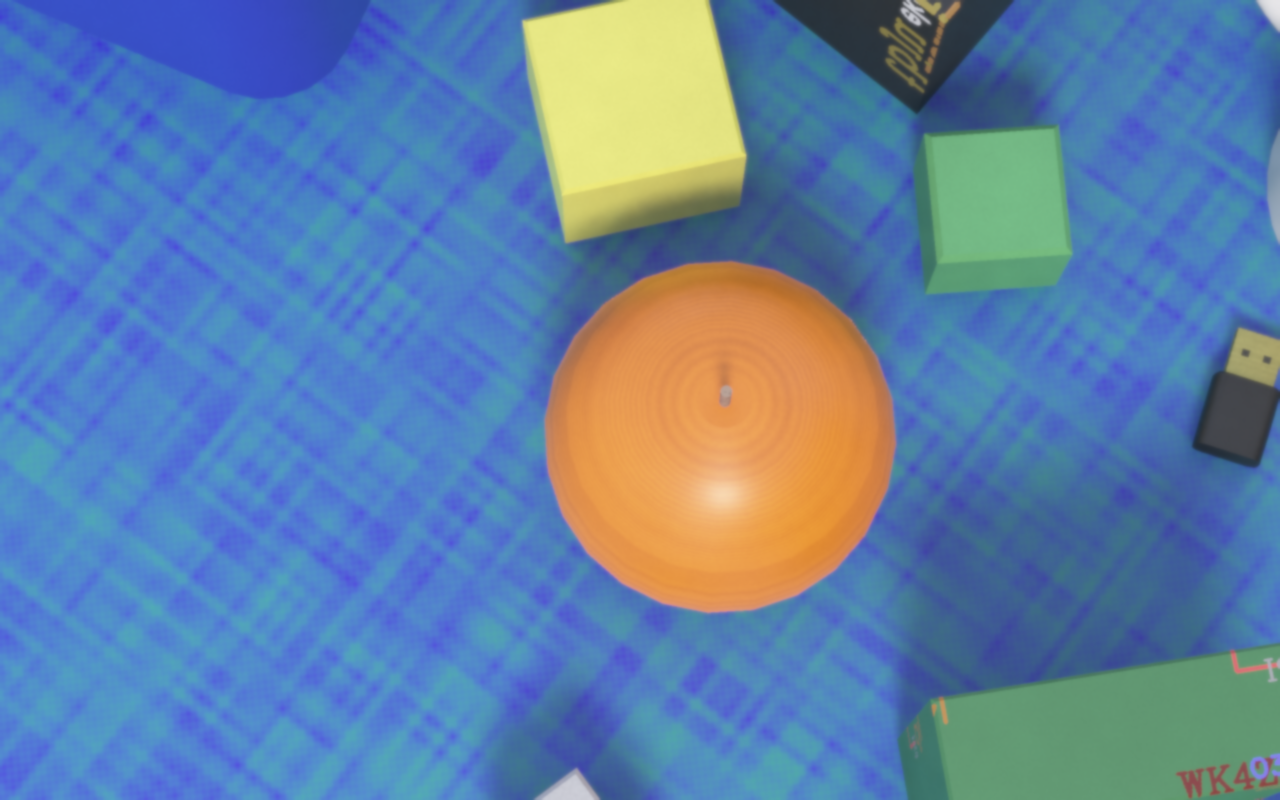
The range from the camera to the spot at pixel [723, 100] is 0.695 m.
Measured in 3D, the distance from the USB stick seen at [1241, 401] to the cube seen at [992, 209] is 0.076 m.
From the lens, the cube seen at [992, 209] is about 0.701 m away.
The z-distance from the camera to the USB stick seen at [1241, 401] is 0.715 m.
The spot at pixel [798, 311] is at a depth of 0.663 m.
